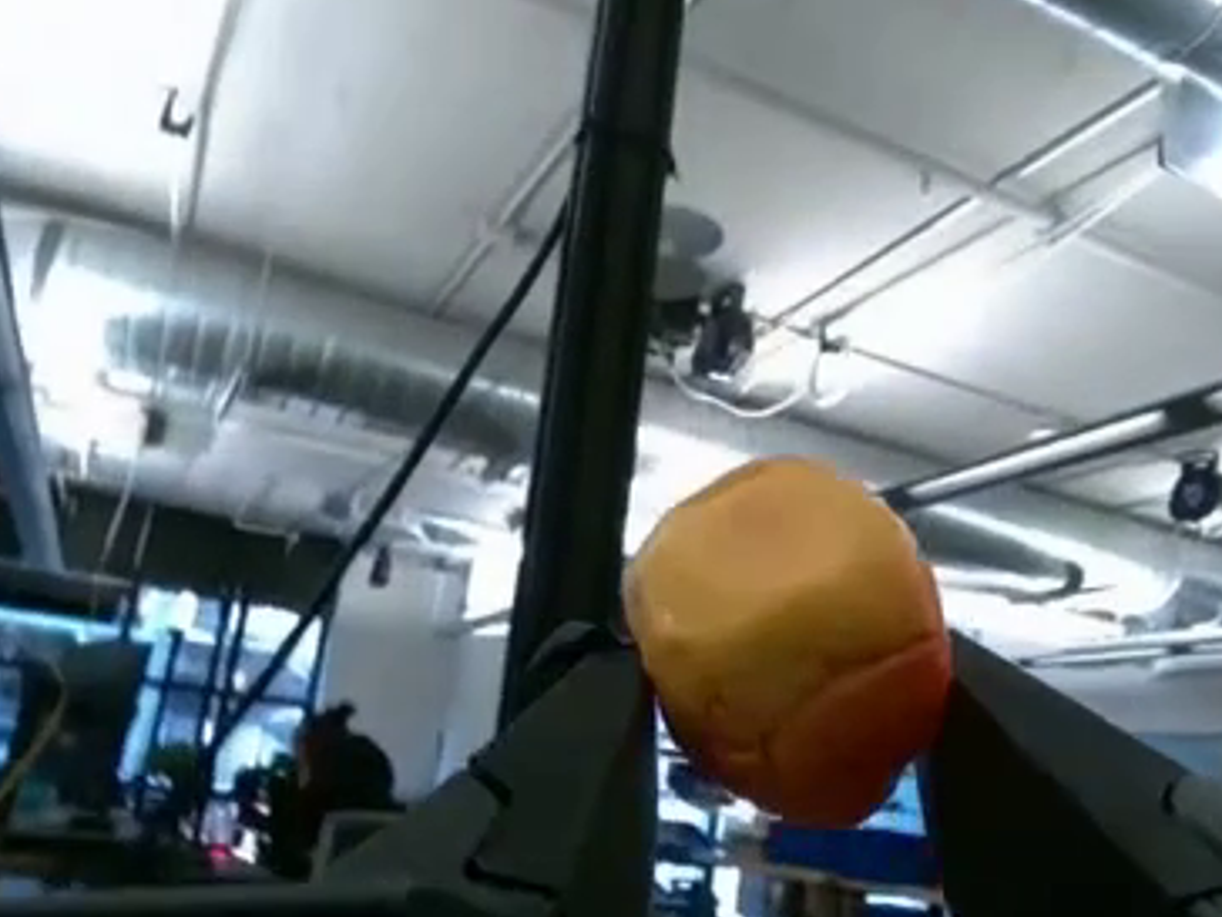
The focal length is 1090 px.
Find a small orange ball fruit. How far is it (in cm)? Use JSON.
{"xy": [783, 613], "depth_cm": 9.1}
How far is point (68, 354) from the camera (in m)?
4.283
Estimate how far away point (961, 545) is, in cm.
542.3
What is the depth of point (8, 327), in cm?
320.3
